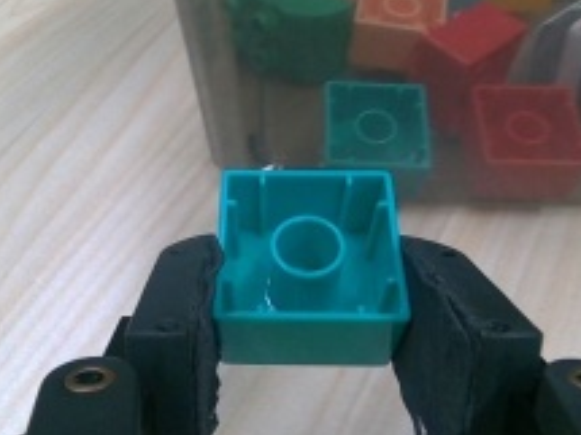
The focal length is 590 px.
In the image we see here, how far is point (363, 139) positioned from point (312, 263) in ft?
0.205

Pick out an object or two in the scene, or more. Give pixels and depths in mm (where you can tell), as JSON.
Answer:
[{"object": "bin", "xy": [220, 136], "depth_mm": 177}, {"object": "teal toy brick", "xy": [309, 268]}]

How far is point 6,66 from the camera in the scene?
9.49 inches

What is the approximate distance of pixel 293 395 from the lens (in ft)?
0.534

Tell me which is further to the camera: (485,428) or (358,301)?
(358,301)

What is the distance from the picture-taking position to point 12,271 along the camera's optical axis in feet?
0.602

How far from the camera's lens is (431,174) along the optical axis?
186 mm

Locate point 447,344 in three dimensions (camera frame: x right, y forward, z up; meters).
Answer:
(0.022, 0.082, -0.018)

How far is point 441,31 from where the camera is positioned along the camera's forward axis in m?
0.137

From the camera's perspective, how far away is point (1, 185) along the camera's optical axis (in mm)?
204

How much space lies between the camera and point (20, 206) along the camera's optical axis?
0.199 metres

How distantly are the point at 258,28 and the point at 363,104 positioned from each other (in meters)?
0.037

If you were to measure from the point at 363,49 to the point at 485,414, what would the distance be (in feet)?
0.306

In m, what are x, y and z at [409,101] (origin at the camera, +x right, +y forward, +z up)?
(0.031, 0.158, 0.030)

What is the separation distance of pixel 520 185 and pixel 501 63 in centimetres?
5.9

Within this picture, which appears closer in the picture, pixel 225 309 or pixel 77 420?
pixel 77 420

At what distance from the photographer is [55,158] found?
0.212 metres

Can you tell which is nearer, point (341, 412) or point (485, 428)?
point (485, 428)
